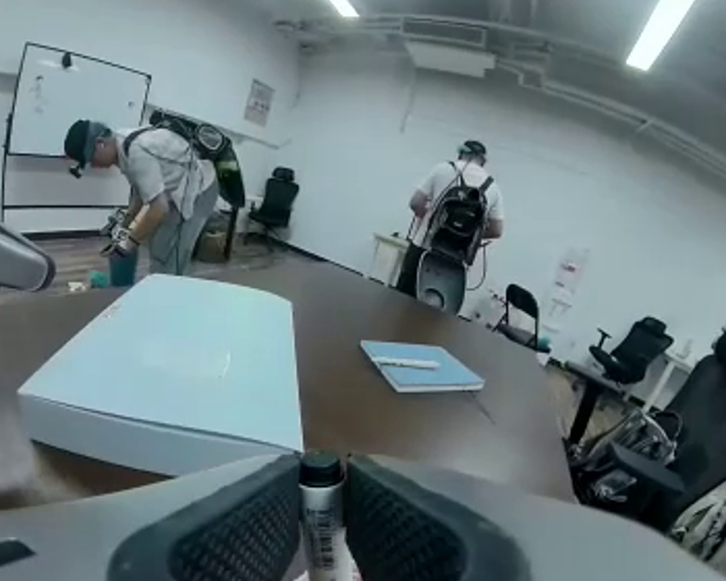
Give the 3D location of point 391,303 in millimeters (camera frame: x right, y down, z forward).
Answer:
(85, 40, 948)

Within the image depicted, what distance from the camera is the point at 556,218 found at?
320.8cm

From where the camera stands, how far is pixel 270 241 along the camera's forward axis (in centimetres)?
462.7

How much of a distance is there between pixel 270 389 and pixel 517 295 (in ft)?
8.48

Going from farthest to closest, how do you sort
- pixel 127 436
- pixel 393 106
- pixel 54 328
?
pixel 393 106
pixel 54 328
pixel 127 436

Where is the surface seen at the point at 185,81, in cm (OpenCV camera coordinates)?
(-187.6, -231.2, 274.7)

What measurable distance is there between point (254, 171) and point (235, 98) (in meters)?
1.05

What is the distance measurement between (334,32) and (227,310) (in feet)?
13.96

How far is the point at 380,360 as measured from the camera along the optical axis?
542 millimetres

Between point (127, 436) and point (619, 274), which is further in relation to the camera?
point (619, 274)

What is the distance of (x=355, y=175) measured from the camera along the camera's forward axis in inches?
160.88

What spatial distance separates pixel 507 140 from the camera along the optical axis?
10.951ft

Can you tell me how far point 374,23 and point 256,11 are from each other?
151.4 centimetres

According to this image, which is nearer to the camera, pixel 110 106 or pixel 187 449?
pixel 187 449

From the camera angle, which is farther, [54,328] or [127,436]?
[54,328]

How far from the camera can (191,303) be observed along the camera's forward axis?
400 mm

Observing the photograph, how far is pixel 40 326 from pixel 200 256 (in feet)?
10.68

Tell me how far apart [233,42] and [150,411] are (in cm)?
436.9

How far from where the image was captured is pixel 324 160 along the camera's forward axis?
423.5 cm

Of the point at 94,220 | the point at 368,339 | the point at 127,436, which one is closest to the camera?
the point at 127,436

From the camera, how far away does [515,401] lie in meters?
0.59

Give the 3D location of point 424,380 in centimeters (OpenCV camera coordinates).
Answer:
(10.8, 15.6, 53.3)

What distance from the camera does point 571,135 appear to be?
3.05 meters
